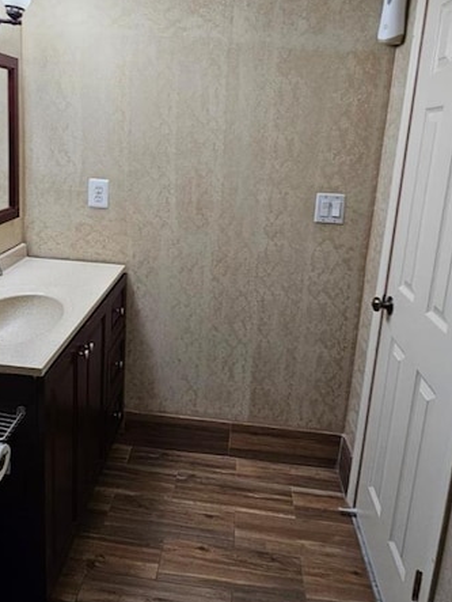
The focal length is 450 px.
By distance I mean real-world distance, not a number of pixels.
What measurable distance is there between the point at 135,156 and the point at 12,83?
635mm

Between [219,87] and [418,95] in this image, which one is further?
[219,87]

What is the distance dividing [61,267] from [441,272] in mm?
1596

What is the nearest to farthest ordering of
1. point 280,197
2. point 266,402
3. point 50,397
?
point 50,397 < point 280,197 < point 266,402

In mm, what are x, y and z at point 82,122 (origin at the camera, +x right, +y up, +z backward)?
(-685, 851, -1980)

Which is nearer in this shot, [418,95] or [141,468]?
[418,95]

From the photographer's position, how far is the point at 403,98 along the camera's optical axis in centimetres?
173

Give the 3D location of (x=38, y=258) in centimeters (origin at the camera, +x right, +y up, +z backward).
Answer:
(-95, 23, -220)

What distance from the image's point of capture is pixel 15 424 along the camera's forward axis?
133 cm

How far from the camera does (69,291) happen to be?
1.85m

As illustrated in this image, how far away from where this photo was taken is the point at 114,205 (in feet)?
6.98

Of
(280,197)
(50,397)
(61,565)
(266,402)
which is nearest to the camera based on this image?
(50,397)

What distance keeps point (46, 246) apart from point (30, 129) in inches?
22.8

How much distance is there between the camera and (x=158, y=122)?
78.0 inches

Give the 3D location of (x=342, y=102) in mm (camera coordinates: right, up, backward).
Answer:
(520, 903, -1949)

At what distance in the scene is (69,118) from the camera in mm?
1974

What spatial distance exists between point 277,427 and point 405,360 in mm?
1004

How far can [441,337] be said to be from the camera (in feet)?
4.66

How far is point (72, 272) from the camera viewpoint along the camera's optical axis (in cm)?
205

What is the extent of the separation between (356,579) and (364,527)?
199 mm

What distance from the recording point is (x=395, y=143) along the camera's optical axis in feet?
6.07

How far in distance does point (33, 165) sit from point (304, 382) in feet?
5.70

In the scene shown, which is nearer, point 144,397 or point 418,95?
point 418,95
